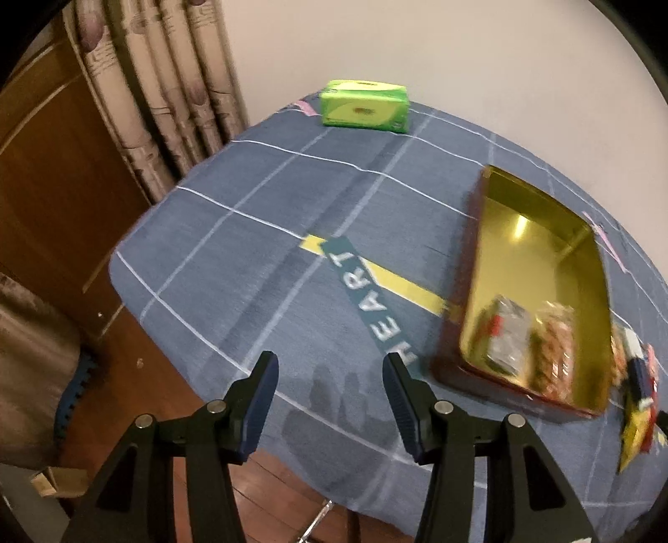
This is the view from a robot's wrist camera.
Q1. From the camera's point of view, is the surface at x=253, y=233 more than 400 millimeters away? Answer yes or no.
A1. No

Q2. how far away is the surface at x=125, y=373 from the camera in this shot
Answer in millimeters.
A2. 669 millimeters

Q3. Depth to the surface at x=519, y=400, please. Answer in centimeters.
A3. 13.3 centimeters

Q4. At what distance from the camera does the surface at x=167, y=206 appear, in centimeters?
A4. 27.9 centimeters

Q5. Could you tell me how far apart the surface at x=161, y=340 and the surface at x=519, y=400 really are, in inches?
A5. 11.8 inches

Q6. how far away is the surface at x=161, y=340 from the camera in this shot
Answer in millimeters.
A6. 196 millimeters

